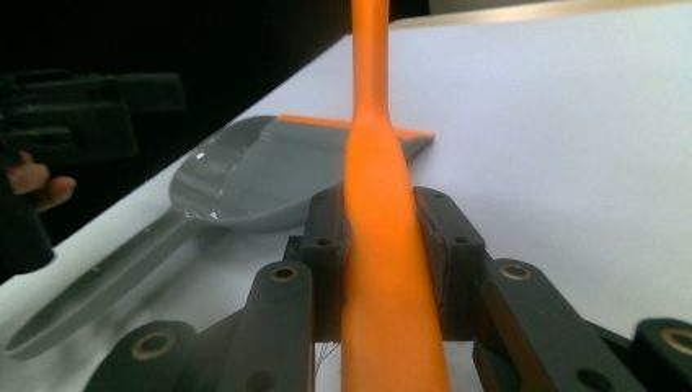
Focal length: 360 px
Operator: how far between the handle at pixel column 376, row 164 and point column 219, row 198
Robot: 8.0 in
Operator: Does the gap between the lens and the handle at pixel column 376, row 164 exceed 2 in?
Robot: Yes
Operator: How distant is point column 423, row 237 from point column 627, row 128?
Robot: 6.9 in
